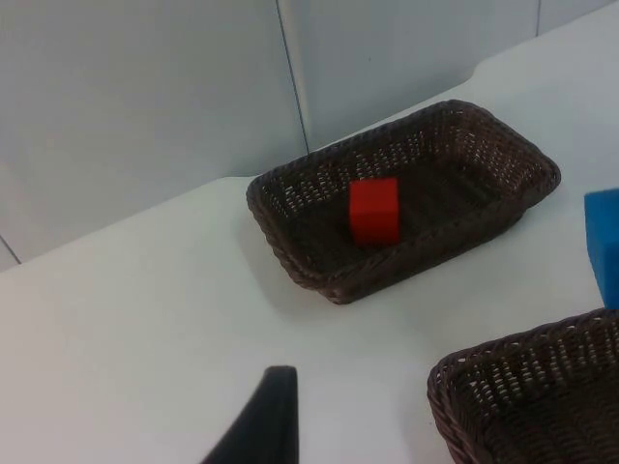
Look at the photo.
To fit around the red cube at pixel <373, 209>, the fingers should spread 5 cm.
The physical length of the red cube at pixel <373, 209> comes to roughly 7 cm.
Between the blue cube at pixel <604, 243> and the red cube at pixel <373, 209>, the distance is 29 cm.
